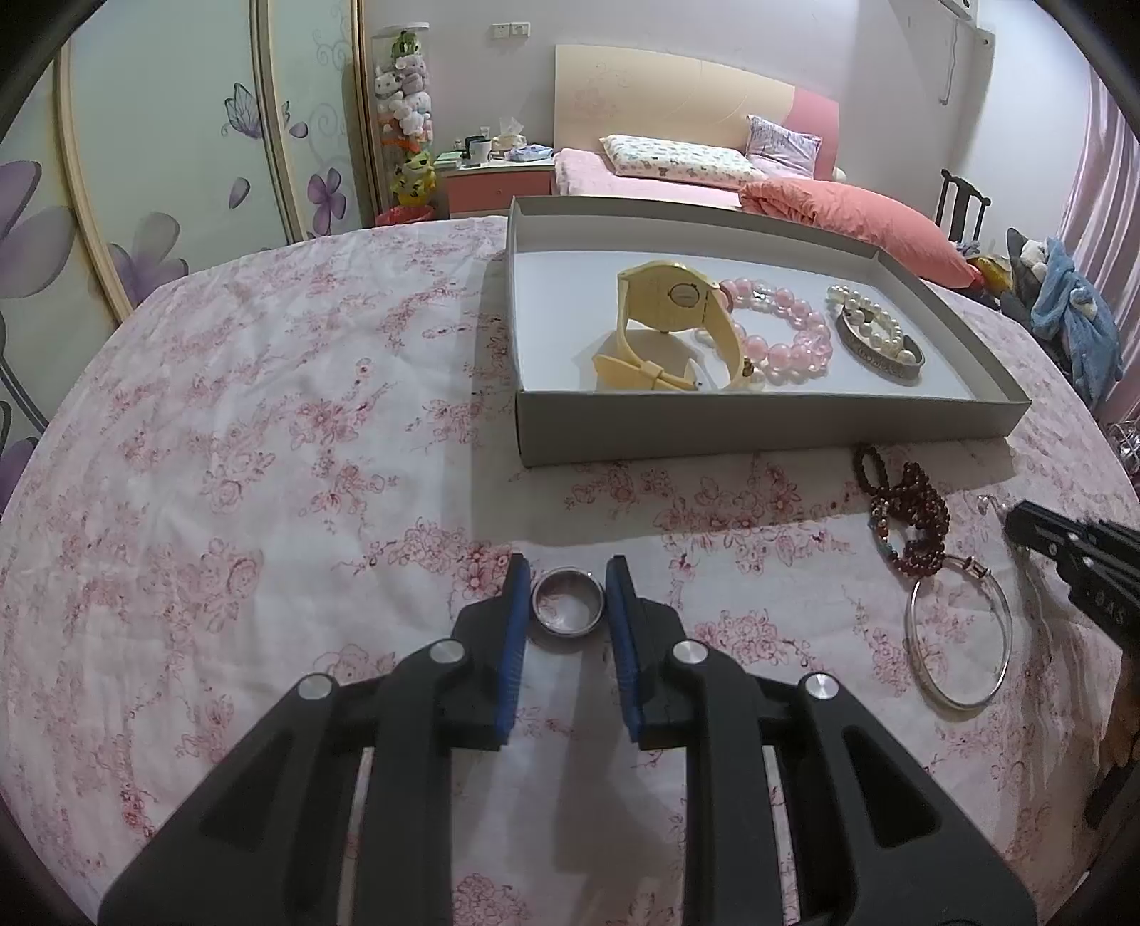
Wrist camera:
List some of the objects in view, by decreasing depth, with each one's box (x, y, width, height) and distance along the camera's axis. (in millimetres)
1. pink nightstand: [440, 158, 114, 60]; 1534 mm
2. white patterned pillow: [746, 115, 76, 64]; 1517 mm
3. white patterned pillow: [600, 135, 161, 54]; 1377 mm
4. coral pink pillow: [740, 178, 235, 110]; 865 mm
5. pink bead bracelet: [720, 278, 113, 100]; 200 mm
6. yellow wristwatch: [593, 261, 151, 130]; 187 mm
7. dark red bead bracelet: [854, 444, 95, 134]; 146 mm

